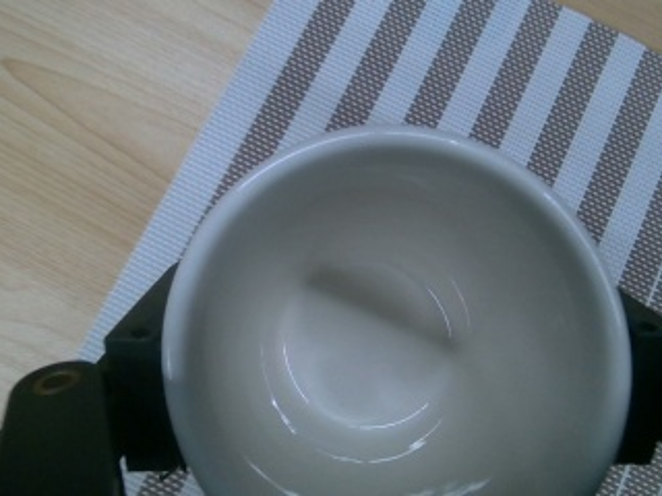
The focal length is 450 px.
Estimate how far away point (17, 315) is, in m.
0.141
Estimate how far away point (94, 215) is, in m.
0.146
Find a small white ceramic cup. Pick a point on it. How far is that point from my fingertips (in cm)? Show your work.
Where the fingertips would meet: pixel (370, 273), depth ≈ 11.2 cm
Small white ceramic cup: pixel (398, 356), depth ≈ 11.4 cm
Ahead = object depth - fingertip depth = 11.4 - 11.2 = 0.2 cm
Right of the fingertips ≈ 0.7 cm
Down from the fingertips ≈ 2.1 cm
Straight-line distance = √(ahead² + right² + down²) = √(0.2² + 0.7² + 2.1²) = 2.2 cm
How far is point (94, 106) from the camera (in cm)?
15.0
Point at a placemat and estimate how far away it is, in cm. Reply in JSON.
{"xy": [644, 139], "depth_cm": 16.0}
